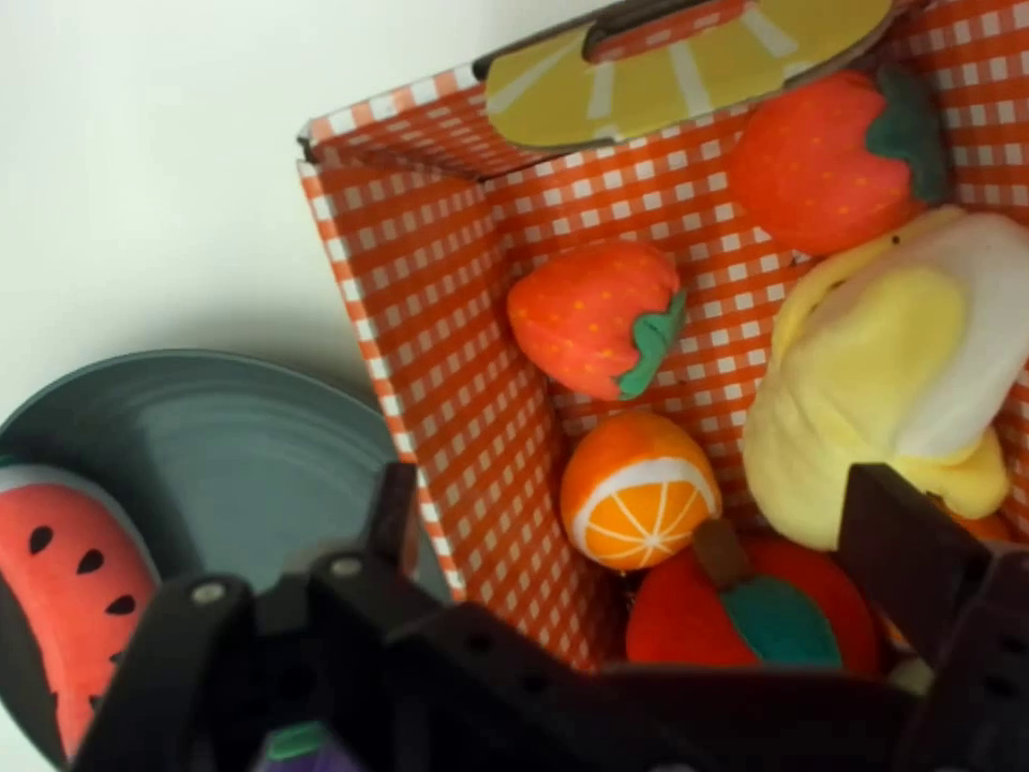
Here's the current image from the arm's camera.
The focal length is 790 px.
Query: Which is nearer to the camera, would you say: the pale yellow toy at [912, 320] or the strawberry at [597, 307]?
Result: The pale yellow toy
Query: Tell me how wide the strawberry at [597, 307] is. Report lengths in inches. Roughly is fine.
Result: 2 inches
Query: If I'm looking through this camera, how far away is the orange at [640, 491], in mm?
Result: 251 millimeters
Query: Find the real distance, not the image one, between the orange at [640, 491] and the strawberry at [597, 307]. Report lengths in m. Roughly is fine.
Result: 0.06 meters
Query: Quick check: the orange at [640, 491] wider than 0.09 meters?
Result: No
